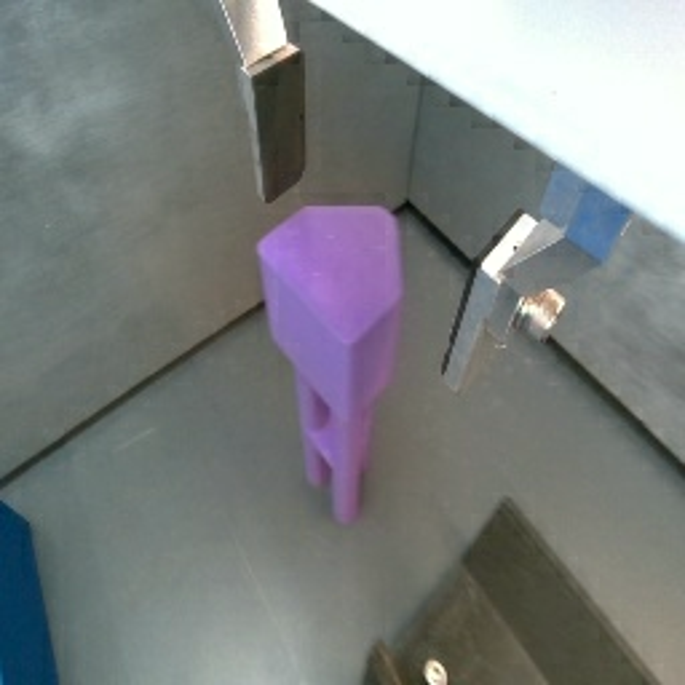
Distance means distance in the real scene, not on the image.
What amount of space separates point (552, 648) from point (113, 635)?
0.784 ft

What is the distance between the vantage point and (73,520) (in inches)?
10.49

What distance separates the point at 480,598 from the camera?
0.774 feet

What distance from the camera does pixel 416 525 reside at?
0.862 ft

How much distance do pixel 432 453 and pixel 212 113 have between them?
0.249 meters

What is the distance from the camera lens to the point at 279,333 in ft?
0.593

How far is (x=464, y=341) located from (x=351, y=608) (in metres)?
0.164

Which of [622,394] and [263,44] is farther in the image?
[622,394]

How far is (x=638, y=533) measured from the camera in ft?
0.847

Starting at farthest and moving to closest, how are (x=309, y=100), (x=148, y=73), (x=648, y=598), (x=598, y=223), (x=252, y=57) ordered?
(x=309, y=100), (x=148, y=73), (x=648, y=598), (x=252, y=57), (x=598, y=223)

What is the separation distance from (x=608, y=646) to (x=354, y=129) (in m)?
0.326

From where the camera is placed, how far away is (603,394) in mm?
306

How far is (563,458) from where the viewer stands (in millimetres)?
282

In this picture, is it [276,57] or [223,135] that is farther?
[223,135]

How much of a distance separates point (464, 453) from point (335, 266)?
0.575 feet

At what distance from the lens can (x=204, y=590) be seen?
246mm

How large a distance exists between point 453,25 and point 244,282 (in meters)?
0.280

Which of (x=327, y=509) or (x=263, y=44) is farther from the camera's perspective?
(x=327, y=509)

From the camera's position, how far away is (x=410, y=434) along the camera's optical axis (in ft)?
0.960

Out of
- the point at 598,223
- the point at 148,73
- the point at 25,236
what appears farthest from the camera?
the point at 148,73

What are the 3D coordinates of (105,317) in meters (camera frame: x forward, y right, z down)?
(0.294, -0.162, -0.015)

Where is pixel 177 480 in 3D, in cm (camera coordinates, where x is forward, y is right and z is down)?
(27.9, -10.5, 6.8)

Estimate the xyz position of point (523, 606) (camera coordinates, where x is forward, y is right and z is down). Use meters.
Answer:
(0.224, 0.102, 0.105)
